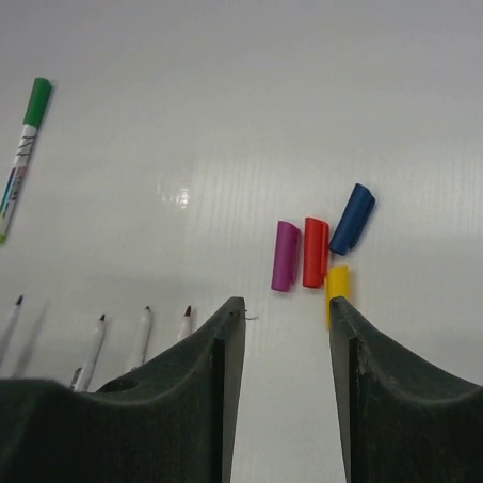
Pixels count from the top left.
does the green cap near column 42, row 87 fall within 70 cm of gripper tips
Write 1 for yes and 0 for no. 1
With 9.7 cm more along my pointing direction, would I still be short of the pen near column 1, row 343? Write 1 for yes and 0 for no. 0
How far are the tips of the gripper jaws from the magenta cap near column 288, row 240 in cm? Answer in a sentence. The gap between the jaw tips and the magenta cap near column 288, row 240 is about 10.3 cm.
Q: how far are the fingertips from the red cap near column 317, row 229 in cm? Answer in a sentence. Right now, the red cap near column 317, row 229 is 10.2 cm from the gripper tips.
How far are the tips of the gripper jaws from the blue cap near column 361, row 202 in cm? Answer in a sentence. From the fingertips, the distance to the blue cap near column 361, row 202 comes to 11.1 cm.
